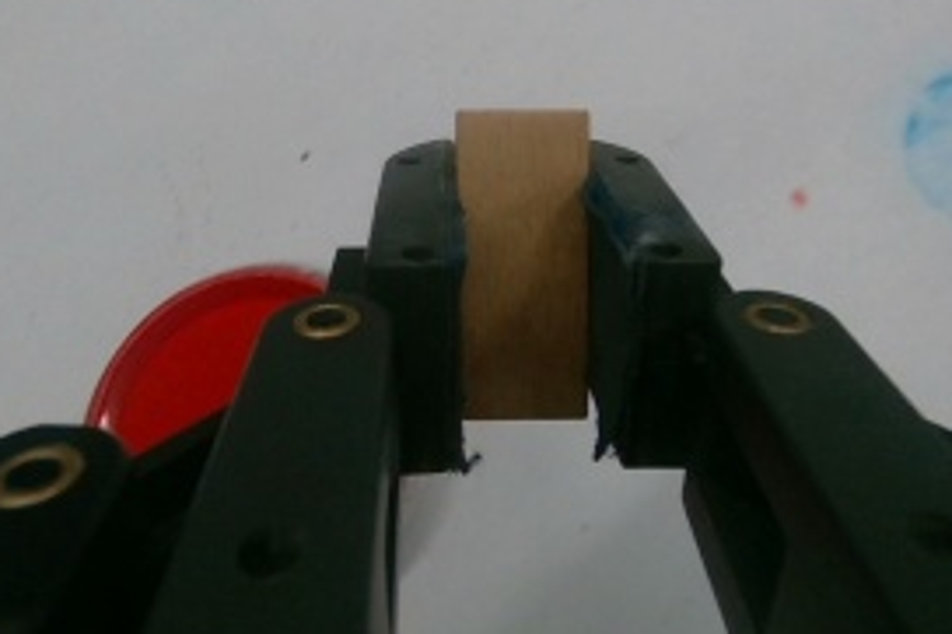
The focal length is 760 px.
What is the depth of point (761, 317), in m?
0.079
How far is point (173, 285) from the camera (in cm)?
20.1
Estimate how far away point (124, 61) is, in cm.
23.3
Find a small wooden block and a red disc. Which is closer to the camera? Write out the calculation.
Small wooden block: at (519, 148), depth ~ 9.5 cm
Red disc: at (169, 380), depth ~ 17.8 cm
Comparison: 9.5 < 17.8
Closer to the camera: small wooden block
